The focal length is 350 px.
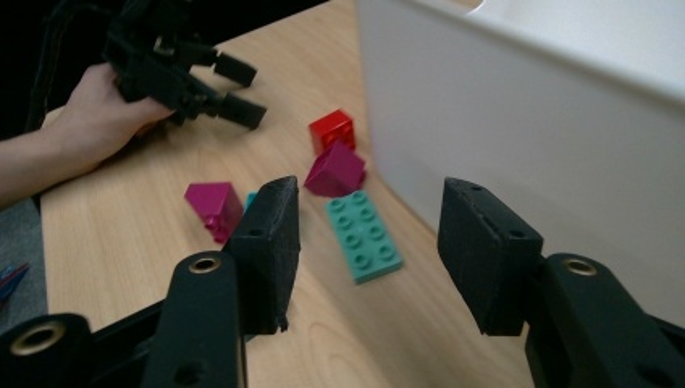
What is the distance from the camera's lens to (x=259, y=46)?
452 millimetres

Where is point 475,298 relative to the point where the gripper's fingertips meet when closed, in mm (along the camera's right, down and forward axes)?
(23, 18, -30)

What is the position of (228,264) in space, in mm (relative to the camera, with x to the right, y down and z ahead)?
(-22, 14, 70)

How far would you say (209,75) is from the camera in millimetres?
413

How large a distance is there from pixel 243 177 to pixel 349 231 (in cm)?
11.5

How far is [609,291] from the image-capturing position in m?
0.061

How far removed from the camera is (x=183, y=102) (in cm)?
28.4

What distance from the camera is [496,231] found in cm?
7.5

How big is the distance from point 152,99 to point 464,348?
29.3 cm

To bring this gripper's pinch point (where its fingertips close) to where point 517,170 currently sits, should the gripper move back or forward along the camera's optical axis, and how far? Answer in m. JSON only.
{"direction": "forward", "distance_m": 0.020}

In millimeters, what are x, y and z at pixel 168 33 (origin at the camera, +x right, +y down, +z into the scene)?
(-139, -129, 281)

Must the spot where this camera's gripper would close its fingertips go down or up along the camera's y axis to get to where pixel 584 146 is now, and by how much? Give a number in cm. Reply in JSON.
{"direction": "up", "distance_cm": 2.1}

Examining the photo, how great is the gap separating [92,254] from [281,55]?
29.3cm

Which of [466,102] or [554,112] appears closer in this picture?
[554,112]

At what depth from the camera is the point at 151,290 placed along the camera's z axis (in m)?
0.233

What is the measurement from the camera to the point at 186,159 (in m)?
0.319

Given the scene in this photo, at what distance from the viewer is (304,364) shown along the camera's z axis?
0.623ft

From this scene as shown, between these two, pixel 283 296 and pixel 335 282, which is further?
pixel 335 282

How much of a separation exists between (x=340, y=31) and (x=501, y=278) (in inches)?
17.35

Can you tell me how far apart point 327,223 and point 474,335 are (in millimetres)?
117

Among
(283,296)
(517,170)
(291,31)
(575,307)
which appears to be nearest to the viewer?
(575,307)

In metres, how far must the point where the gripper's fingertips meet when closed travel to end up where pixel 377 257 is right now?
0.110

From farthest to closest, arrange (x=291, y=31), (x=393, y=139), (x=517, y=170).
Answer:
(x=291, y=31) > (x=393, y=139) > (x=517, y=170)

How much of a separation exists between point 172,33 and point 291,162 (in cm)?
14.1

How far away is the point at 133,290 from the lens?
0.768 ft

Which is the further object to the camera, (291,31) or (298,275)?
(291,31)

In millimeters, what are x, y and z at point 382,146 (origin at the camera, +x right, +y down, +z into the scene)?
(26, -30, 226)
